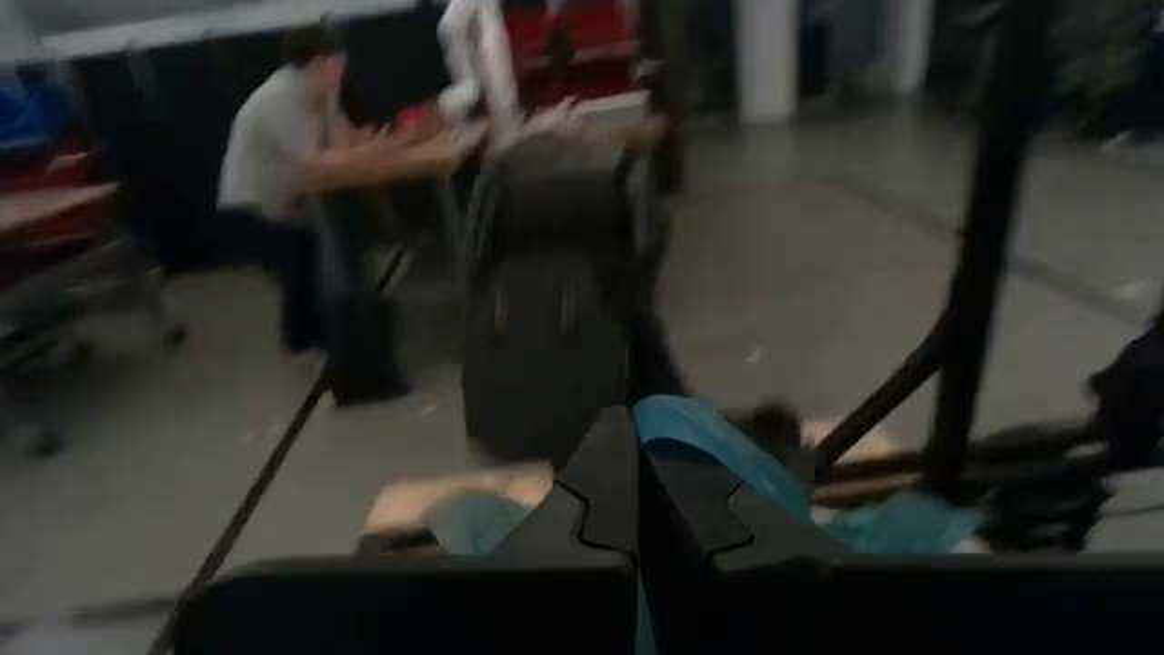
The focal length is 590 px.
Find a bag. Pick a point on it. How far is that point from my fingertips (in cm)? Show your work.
Where the fingertips would meet: at (640, 435), depth ≈ 11.0 cm
Bag: at (542, 372), depth ≈ 20.1 cm
Ahead = object depth - fingertip depth = 20.1 - 11.0 = 9.1 cm
Right of the fingertips ≈ -2.5 cm
Down from the fingertips ≈ -0.6 cm
Distance = √(ahead² + right² + down²) = √(9.1² + (-2.5)² + (-0.6)²) = 9.5 cm
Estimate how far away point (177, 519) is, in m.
2.131
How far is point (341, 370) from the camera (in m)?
2.636
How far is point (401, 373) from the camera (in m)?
2.772
